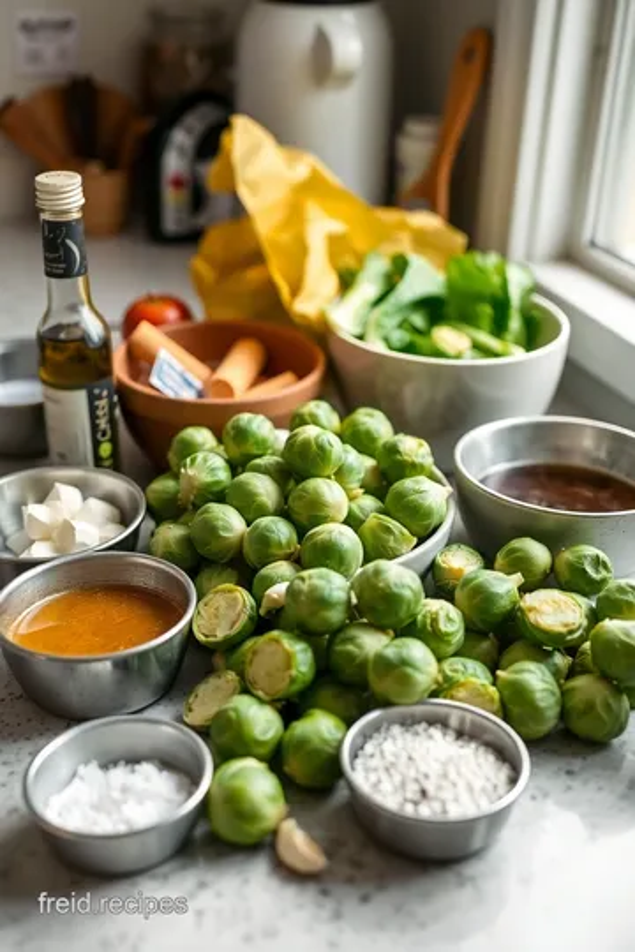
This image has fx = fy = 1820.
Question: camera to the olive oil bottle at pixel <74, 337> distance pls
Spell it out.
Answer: One hundred fourteen centimetres.

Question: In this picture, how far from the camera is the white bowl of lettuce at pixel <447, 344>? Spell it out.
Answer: One hundred twenty-two centimetres.

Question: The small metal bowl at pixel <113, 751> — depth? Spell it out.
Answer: Ninety-six centimetres.

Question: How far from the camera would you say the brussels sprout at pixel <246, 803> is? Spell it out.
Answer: Ninety-two centimetres.

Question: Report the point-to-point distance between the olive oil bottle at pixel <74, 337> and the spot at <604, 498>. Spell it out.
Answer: Thirty-four centimetres.

